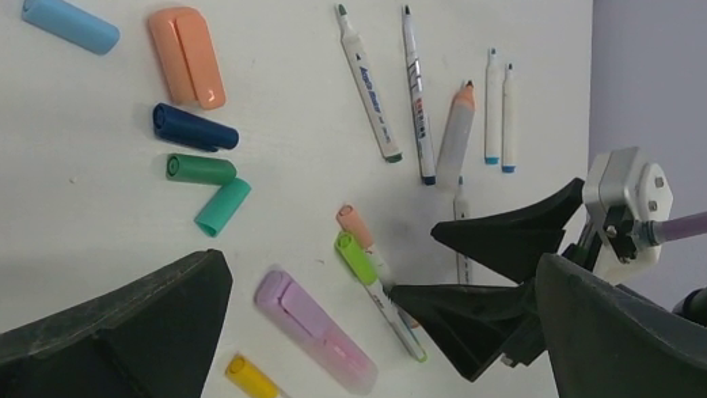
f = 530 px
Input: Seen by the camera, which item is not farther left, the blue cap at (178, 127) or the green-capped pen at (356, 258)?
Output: the green-capped pen
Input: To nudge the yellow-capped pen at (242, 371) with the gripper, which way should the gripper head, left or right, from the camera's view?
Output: left
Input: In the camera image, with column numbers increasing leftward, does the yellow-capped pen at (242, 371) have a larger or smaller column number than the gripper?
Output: larger
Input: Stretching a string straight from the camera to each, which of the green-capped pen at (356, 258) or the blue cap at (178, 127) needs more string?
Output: the green-capped pen
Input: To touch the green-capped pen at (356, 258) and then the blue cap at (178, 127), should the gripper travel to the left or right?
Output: left
